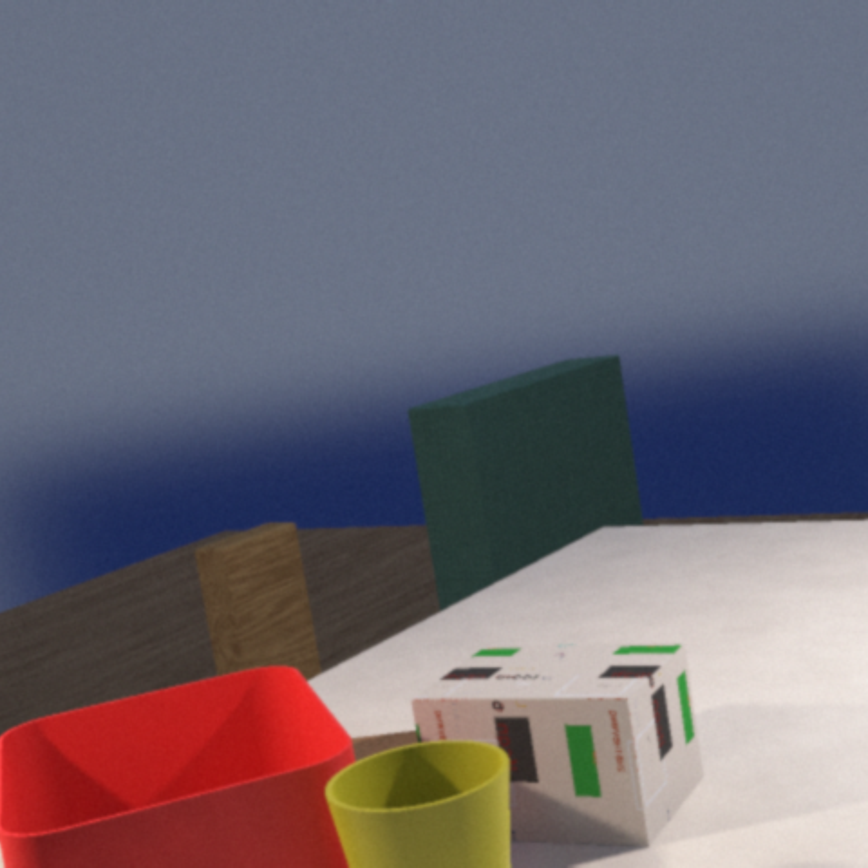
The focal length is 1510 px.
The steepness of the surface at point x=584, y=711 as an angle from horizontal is 90 degrees.
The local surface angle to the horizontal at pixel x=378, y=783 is 82 degrees.
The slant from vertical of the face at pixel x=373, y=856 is 8 degrees.
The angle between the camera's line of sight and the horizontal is 7 degrees.
